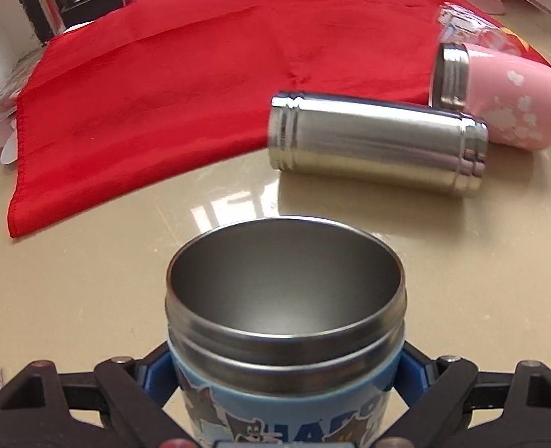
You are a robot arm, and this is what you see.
(1) Quick check: how far is the spot at pixel column 186, row 419 from the spot at pixel column 136, row 251? (in millimetres)
Solution: 132
(2) The spot at pixel column 244, row 3 or the spot at pixel column 218, row 358, which one's closer?
Solution: spot at pixel column 218, row 358
(3) If I'm looking through this camera, how far away is the spot at pixel column 209, row 124? (in millimetres)
Solution: 329
(4) Under 400 millimeters from the camera, the spot at pixel column 186, row 419?
Solution: Yes
(5) Camera-to-spot at pixel column 156, row 294 range? (in millimetres)
Solution: 248
(6) distance from camera to the spot at pixel column 301, row 361? (in millimetres)
Solution: 84
